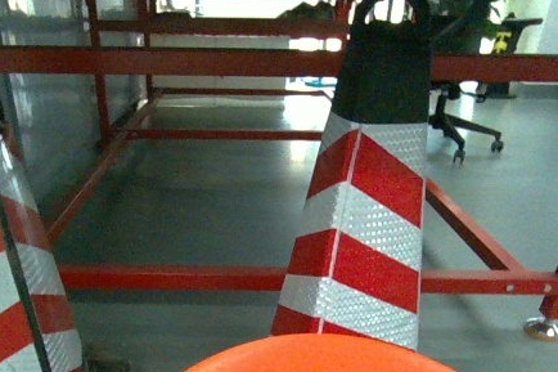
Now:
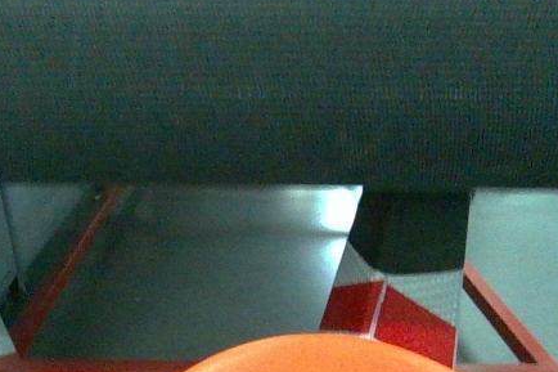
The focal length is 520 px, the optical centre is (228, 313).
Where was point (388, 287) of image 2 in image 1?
[362, 135]
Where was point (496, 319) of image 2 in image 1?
[475, 242]
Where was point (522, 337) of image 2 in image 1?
[498, 253]
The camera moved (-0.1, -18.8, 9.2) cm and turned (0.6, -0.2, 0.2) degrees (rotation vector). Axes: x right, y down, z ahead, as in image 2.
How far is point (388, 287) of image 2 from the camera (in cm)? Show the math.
In image 1: (362, 135)
Lens distortion: small
With the camera's turn undone = (362, 135) rotated by (-0.6, 0.2, -0.2) degrees = (363, 140)
Disparity in y = 140 - 287 = -147 px
Pixels from centre = 140 - 313 = -173 px
Depth = (focal length × move down - pixels from centre × move ahead) / disparity = (520 × (-18.8) - (-173) × 9.2) / (-147) = (-9776 - (-1591.6)) / (-147) = -8184.4 / (-147) = 55.7 cm
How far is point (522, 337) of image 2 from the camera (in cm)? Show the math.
In image 1: (498, 253)
Lens distortion: small
With the camera's turn undone = (498, 253) rotated by (-0.6, 0.2, -0.2) degrees = (500, 257)
Disparity in y = 257 - 337 = -80 px
Pixels from centre = 257 - 313 = -56 px
Depth = (focal length × move down - pixels from centre × move ahead) / disparity = (520 × (-18.8) - (-56) × 9.2) / (-80) = (-9776 - (-515.2)) / (-80) = -9260.8 / (-80) = 115.8 cm
